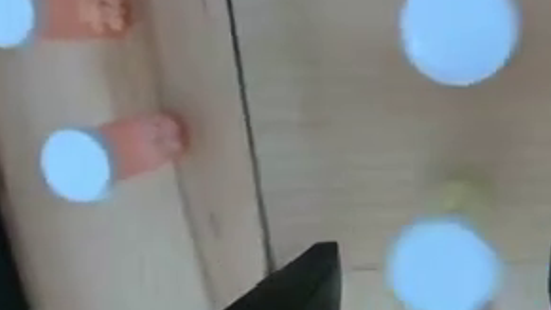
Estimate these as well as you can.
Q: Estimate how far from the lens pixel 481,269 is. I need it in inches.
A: 5.5
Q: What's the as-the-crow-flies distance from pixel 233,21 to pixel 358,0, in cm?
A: 4.3
